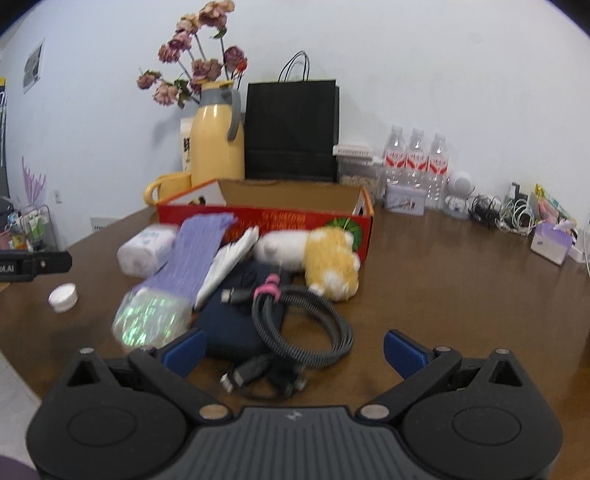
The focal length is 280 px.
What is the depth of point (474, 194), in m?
0.693
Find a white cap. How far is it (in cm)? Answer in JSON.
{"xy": [64, 297], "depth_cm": 24.6}
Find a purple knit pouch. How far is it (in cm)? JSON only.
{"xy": [197, 242], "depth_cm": 33.2}
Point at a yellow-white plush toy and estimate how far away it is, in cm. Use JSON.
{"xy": [330, 262], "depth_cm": 27.9}
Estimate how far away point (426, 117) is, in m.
0.643
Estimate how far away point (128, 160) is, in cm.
94.8
